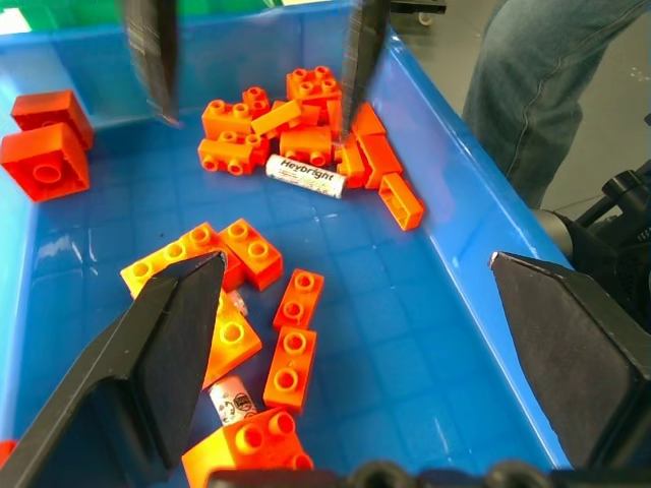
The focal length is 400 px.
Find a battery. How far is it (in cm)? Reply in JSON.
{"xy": [297, 173], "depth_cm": 23.6}
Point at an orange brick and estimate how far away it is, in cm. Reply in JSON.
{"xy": [288, 380], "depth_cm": 16.2}
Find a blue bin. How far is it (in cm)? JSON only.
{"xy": [419, 385], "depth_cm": 18.1}
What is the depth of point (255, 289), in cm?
20.3
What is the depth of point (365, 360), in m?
0.186
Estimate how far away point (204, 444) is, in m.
0.142
